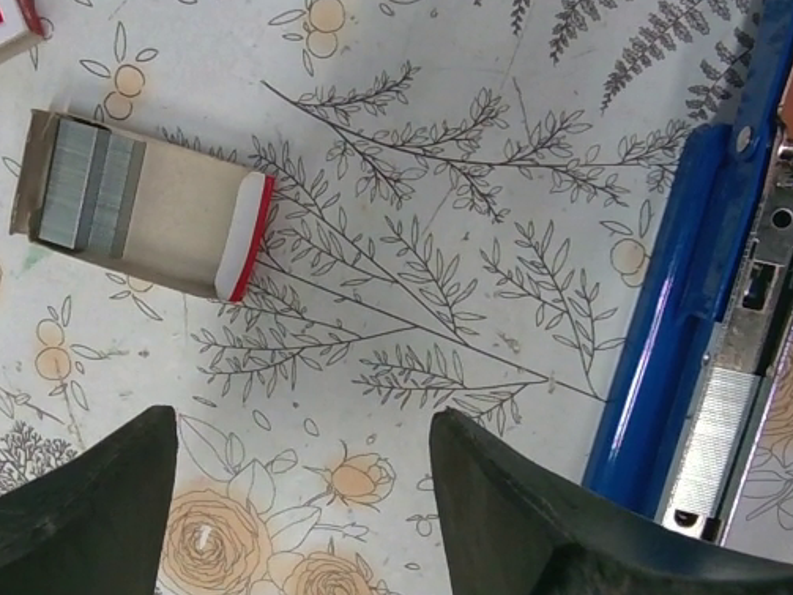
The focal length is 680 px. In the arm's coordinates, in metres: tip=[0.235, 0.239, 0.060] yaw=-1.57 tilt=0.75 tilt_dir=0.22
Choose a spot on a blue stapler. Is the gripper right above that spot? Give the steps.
Blue stapler: pixel (765, 171)
Going straight down, the gripper lands at: (342, 375)
Gap right in the image ~ 0.098 m
Gap up in the image ~ 0.054 m
Image right, in the arm's axes = (cos(yaw), sin(yaw)) = (cos(-1.57), sin(-1.57)) = (0.001, -1.000)
Image up, in the arm's axes = (-sin(yaw), cos(yaw)) = (1.000, 0.001)
Move = gap right * image right + gap up * image up = 0.098 * (0.001, -1.000) + 0.054 * (1.000, 0.001) = (0.054, -0.098) m
Goal = tip + move = (0.235, 0.239) + (0.054, -0.098) = (0.289, 0.141) m
Distance to move = sqrt(0.054**2 + (-0.098)**2) = 0.112 m
Lined up (within 0.02 m)? 0.112 >= 0.02, so no
